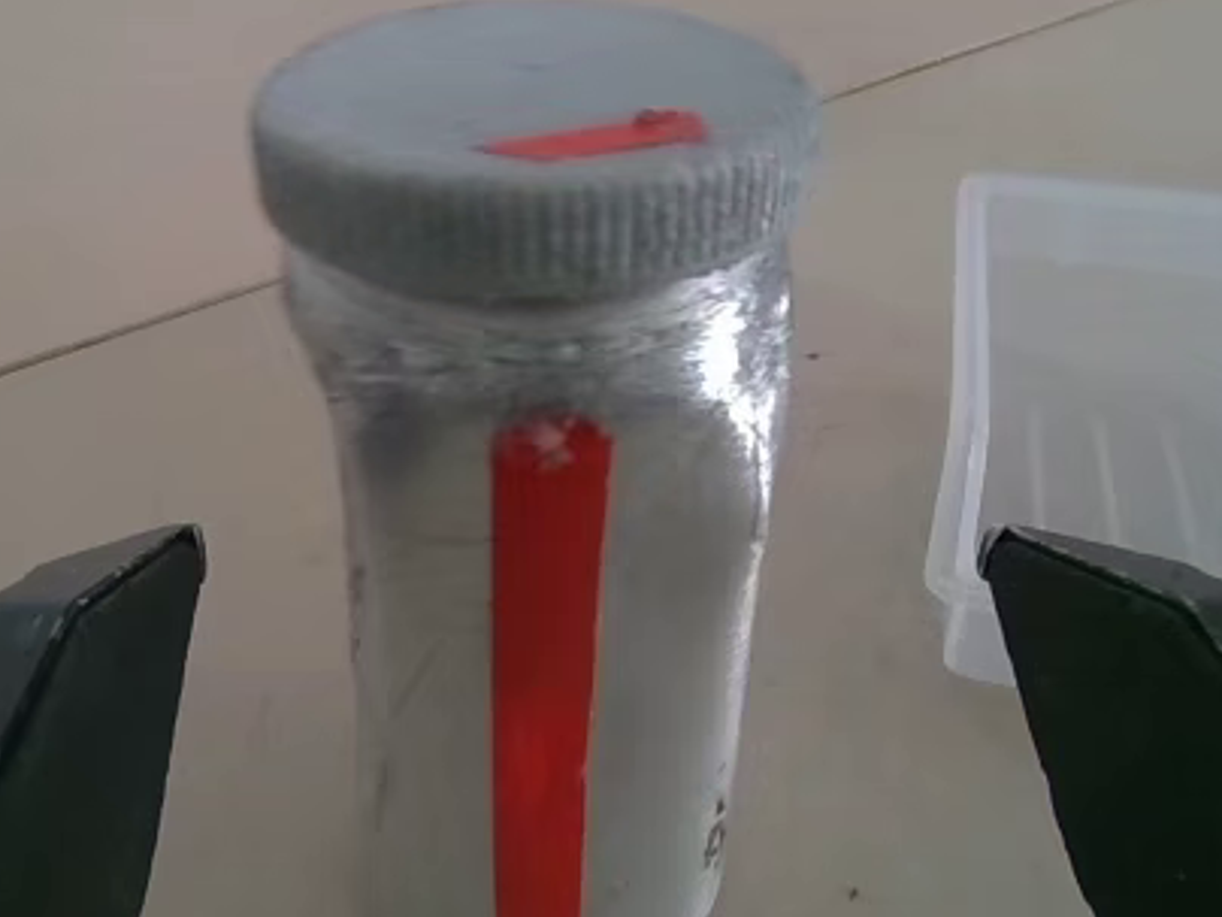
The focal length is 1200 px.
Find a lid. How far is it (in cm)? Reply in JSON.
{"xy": [494, 146], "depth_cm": 9.0}
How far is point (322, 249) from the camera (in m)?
0.093
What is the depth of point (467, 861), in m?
0.132
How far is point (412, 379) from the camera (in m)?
0.095
